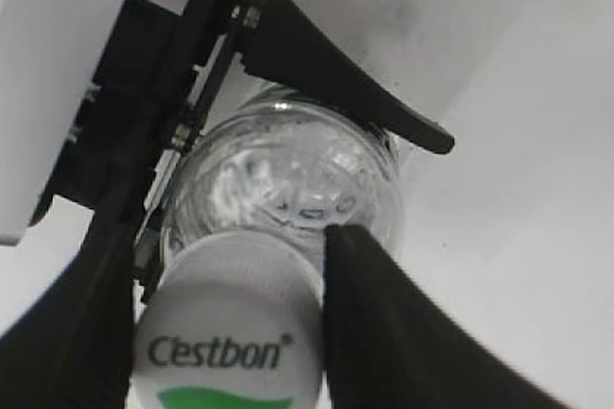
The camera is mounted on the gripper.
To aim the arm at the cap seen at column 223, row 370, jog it 0.2 cm to the left and 0.6 cm down.
